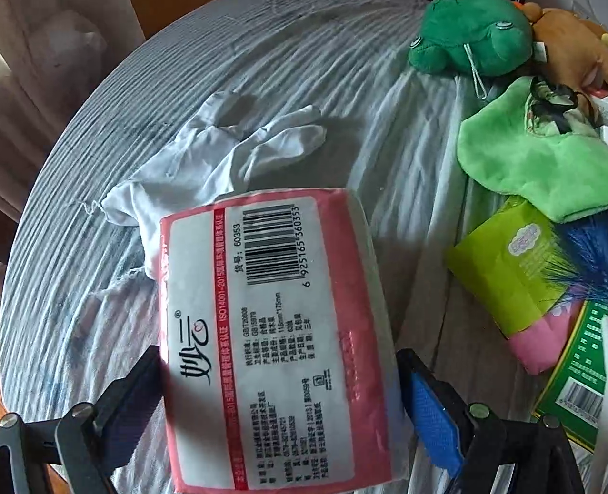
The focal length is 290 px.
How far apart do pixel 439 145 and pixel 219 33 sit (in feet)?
0.921

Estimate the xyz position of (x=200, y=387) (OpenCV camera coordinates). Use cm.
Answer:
(-3.3, 4.5, 8.3)

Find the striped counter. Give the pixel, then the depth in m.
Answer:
(135, 147), 0.198 m

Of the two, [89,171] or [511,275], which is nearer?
[511,275]

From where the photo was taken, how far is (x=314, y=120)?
0.648 feet

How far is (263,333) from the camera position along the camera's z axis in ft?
0.292

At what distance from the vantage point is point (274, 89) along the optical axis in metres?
0.220

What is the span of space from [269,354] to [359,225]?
0.055m

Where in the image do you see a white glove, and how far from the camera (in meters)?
[221, 161], 0.168 meters

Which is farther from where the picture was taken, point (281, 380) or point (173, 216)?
point (173, 216)

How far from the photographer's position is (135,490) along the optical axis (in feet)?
0.343

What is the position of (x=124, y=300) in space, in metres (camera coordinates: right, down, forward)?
(-0.108, 0.031, 0.151)

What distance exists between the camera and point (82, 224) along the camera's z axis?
172 mm

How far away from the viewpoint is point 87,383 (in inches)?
5.09

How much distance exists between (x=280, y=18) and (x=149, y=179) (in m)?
0.283

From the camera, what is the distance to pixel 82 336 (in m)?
0.141

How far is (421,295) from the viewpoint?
0.149m

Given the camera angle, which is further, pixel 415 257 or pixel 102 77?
pixel 102 77

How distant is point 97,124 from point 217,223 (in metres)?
0.230
